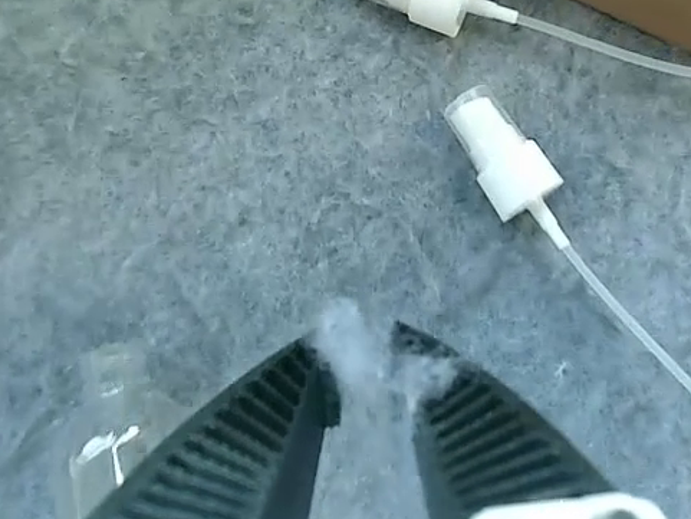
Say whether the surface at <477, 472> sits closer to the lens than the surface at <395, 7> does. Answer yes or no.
Yes

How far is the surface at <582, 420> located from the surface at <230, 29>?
It comes to 17.4 cm.

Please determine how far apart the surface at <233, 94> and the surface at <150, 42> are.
~3.4 cm

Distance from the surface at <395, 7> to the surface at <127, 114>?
Approximately 9.7 cm.

